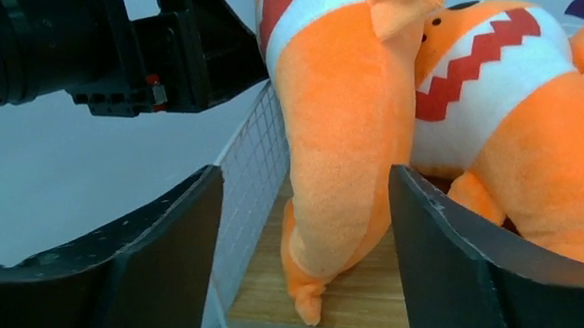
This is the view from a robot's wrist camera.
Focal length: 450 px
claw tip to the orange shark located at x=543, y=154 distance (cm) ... 10.6
